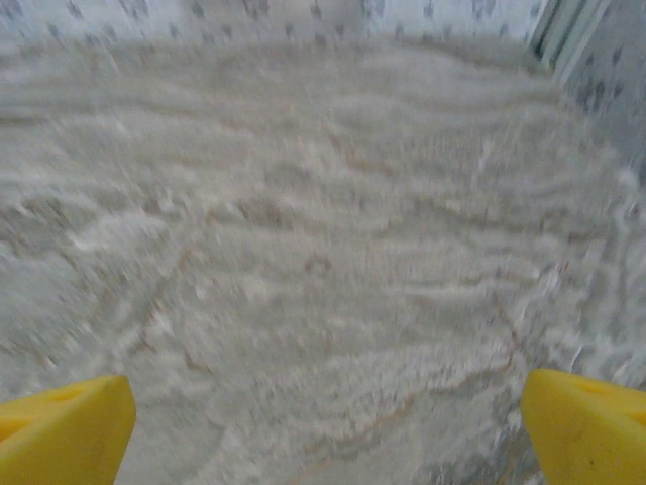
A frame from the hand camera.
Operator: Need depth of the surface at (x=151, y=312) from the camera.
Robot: Depth: 202 millimeters.
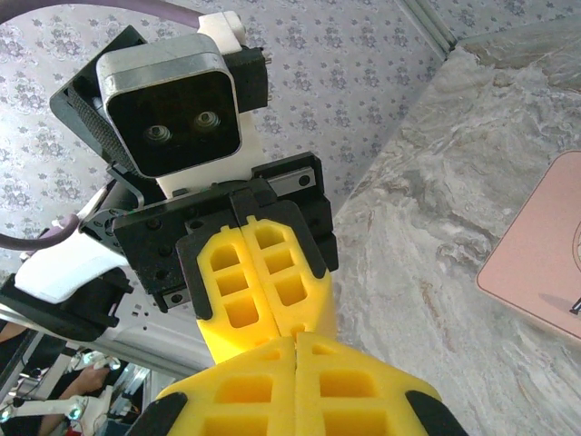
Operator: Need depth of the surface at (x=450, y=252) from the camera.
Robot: Depth: 522 millimeters.
